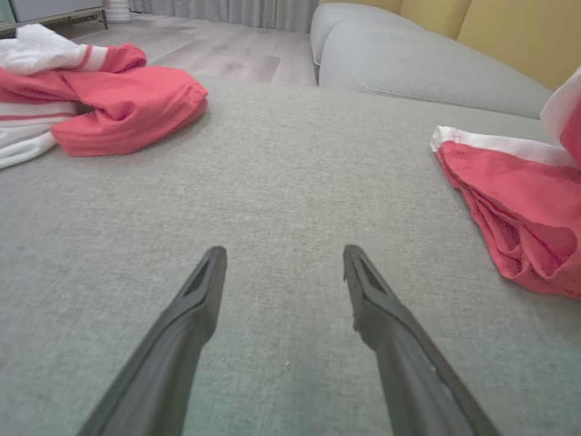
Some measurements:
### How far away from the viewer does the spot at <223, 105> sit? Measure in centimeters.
29.9 centimeters

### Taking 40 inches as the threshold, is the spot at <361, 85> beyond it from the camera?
No

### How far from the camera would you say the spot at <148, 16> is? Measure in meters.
3.106 meters

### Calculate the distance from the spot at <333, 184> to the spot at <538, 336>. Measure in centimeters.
14.1 centimeters

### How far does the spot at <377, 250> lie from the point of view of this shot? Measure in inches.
6.7 inches

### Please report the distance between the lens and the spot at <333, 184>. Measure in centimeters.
20.9 centimeters

